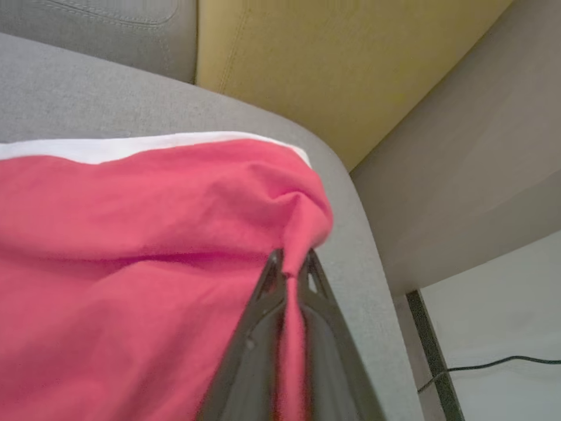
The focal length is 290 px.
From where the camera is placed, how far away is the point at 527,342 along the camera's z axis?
0.50 metres

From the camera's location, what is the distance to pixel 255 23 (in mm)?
325

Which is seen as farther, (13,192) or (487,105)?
(487,105)

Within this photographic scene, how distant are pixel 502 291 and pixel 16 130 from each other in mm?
756

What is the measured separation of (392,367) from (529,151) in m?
0.31

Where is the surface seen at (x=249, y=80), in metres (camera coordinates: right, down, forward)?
(-0.038, -0.159, 0.368)

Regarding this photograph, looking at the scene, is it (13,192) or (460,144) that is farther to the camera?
(460,144)

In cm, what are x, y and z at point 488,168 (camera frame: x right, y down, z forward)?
(27.2, -5.5, 37.0)

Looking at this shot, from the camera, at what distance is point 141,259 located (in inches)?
5.61

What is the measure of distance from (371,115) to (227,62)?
211 mm

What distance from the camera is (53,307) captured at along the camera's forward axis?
0.419 feet

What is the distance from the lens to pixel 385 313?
24.4 cm

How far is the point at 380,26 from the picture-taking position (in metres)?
0.32

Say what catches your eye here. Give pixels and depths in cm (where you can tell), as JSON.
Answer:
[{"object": "grey seat cushion", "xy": [30, 88], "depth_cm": 20.8}, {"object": "garment", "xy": [89, 246], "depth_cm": 13.9}, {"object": "cable", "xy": [527, 358]}]

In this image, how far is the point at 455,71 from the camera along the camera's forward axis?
0.42 meters

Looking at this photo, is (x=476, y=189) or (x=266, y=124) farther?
(x=476, y=189)

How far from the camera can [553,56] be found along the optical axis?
1.049 feet

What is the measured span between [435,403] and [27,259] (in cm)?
81.8
